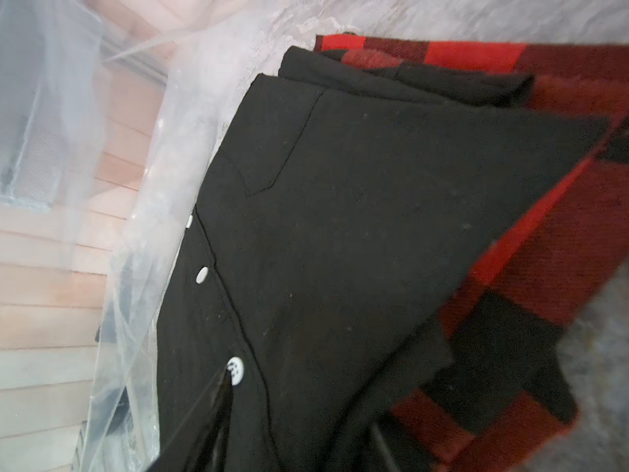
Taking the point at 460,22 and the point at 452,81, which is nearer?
the point at 452,81

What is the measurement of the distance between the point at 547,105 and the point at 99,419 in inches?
22.32

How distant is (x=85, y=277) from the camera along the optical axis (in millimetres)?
491

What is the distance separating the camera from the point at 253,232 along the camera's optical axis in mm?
167

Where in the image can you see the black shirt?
[335,245]

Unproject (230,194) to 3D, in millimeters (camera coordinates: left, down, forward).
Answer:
(68, -31, 205)

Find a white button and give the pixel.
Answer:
(237, 368)

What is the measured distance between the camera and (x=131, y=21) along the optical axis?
473mm

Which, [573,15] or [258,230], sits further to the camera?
[258,230]

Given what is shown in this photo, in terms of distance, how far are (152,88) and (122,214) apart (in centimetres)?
28.2

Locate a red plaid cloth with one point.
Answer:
(581, 205)

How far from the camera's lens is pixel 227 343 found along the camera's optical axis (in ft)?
0.51

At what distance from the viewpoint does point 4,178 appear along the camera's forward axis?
376mm

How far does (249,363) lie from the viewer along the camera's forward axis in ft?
0.45

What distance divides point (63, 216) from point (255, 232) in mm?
531

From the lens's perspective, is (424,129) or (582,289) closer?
(582,289)

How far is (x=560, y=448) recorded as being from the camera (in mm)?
92

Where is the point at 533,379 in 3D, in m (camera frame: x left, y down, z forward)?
(-0.071, 0.044, 0.095)

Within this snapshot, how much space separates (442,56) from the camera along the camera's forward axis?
12.7 cm

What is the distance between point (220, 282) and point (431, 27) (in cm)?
18.8
